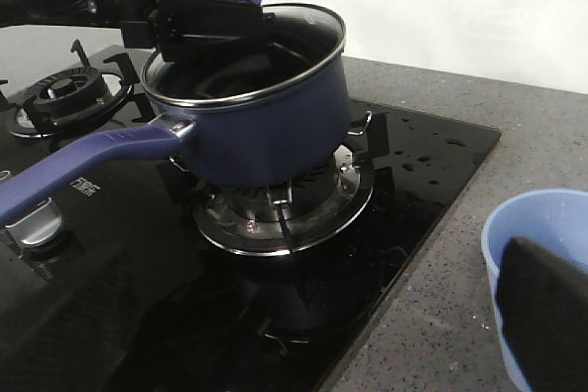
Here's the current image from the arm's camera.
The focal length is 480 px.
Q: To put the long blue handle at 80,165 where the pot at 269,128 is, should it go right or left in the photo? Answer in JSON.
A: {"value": "right"}
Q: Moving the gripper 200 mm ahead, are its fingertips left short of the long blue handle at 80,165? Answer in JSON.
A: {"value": false}
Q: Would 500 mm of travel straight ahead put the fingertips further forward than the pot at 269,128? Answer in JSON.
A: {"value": true}
